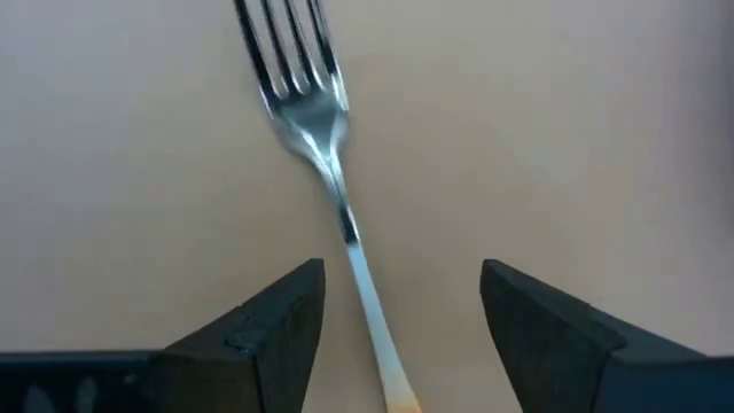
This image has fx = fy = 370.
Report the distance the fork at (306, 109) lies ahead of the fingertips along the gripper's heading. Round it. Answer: Approximately 3 centimeters.
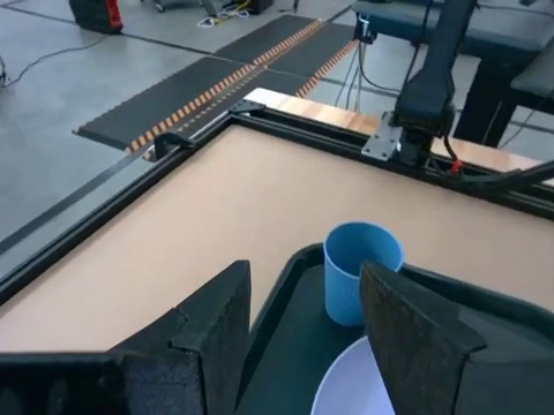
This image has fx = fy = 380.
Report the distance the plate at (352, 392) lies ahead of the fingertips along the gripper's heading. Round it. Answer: Approximately 20 centimeters.
